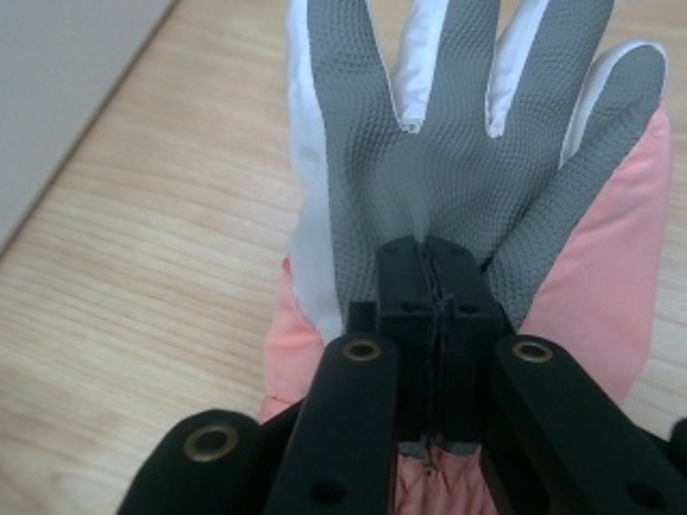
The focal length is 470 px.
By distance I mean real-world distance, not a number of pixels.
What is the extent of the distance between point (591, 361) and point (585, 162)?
0.204ft

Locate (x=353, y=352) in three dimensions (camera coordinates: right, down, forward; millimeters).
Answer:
(2, 15, 72)

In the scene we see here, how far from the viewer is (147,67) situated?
0.254 meters

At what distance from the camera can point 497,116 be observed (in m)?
0.126

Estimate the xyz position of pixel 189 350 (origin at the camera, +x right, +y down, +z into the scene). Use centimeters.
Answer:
(-6.0, 3.7, 18.8)

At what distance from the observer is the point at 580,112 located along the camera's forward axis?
0.131 metres

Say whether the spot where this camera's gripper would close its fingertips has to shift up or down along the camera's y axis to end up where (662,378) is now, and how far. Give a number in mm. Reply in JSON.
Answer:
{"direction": "down", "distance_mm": 36}

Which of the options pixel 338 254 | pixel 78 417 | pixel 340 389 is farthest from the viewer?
pixel 78 417

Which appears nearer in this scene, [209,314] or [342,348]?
[342,348]

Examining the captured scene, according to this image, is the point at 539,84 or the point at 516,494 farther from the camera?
the point at 539,84

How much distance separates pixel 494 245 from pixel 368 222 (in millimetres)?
40

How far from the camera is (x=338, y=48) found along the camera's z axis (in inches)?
4.84

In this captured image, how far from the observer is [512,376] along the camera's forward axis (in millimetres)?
65

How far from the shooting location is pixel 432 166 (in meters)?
0.116

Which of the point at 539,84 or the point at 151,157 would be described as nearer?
the point at 539,84

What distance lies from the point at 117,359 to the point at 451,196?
5.94 inches

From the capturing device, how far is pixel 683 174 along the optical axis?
0.600 ft

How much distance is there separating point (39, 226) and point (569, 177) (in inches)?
8.87

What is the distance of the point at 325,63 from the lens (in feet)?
0.403

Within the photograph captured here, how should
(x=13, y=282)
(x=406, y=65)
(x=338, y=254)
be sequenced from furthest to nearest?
(x=13, y=282) > (x=406, y=65) > (x=338, y=254)

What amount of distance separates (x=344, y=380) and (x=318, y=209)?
57 millimetres

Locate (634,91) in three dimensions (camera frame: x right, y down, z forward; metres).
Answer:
(0.088, -0.050, 0.134)

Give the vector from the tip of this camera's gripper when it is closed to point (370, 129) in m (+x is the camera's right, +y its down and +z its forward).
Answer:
(-0.009, -0.038, 0.003)

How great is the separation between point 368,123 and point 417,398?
67mm

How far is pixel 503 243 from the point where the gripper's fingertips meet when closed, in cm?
3.5

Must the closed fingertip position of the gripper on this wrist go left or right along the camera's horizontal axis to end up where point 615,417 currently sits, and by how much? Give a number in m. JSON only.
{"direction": "right", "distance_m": 0.017}

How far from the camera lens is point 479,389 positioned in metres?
0.077
